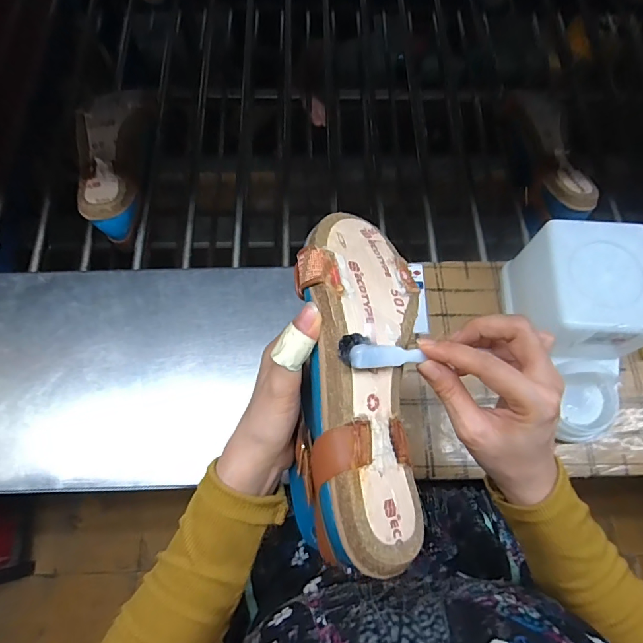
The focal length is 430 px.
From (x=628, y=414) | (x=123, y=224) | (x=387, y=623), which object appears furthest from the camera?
(x=123, y=224)

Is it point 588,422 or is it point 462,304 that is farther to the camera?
point 462,304

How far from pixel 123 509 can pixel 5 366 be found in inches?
32.94

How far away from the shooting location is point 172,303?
18.74 inches

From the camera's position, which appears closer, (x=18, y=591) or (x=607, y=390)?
(x=607, y=390)

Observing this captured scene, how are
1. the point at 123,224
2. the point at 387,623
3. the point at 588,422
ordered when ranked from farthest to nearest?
the point at 123,224 → the point at 588,422 → the point at 387,623

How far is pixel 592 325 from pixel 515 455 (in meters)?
0.16

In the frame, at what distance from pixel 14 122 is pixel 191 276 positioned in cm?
42.2

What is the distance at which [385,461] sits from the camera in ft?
0.84

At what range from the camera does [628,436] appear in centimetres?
42.9

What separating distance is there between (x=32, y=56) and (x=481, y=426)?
2.827 feet

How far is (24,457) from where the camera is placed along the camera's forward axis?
418 millimetres

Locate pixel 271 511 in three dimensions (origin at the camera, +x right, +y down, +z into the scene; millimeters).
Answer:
(-35, 132, 295)

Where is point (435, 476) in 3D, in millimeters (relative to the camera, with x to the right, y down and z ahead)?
(110, 149, 411)

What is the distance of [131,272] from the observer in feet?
1.62

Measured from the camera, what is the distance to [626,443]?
427 millimetres

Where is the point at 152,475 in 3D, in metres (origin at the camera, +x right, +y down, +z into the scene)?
(-0.167, 0.152, 0.420)

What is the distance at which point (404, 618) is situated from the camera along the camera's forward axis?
222 millimetres

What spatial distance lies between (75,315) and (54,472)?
0.540ft

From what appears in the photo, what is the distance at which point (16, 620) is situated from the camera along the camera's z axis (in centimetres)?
104.6

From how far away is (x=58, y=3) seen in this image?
0.75m

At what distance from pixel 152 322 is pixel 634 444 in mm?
517
